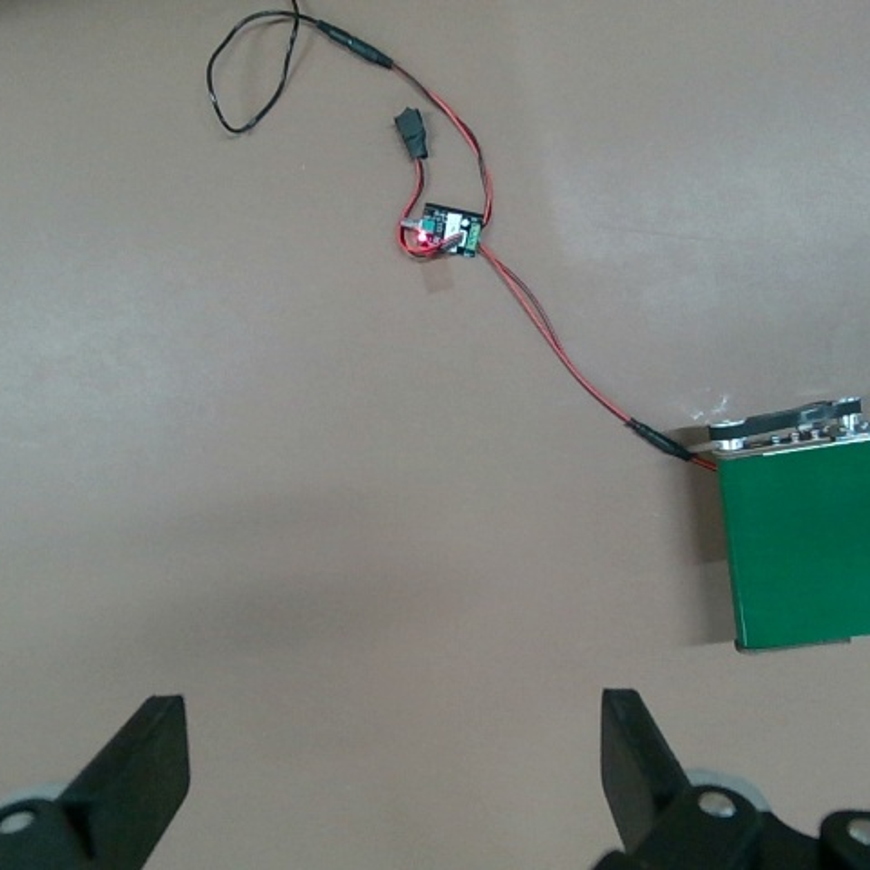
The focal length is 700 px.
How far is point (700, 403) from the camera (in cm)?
58.0
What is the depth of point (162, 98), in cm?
58.0
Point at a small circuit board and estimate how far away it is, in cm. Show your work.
Position in the image: (443, 222)
Edge pixels: (420, 223), (479, 236)
Span in the image = √((479 - 420)² + (236 - 223)²) = 60 px
True span ≈ 4.8 cm
Distance = focal length × true span / span in the image = 700 × 4.8 / 60 = 56.0 cm
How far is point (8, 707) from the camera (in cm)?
66.2
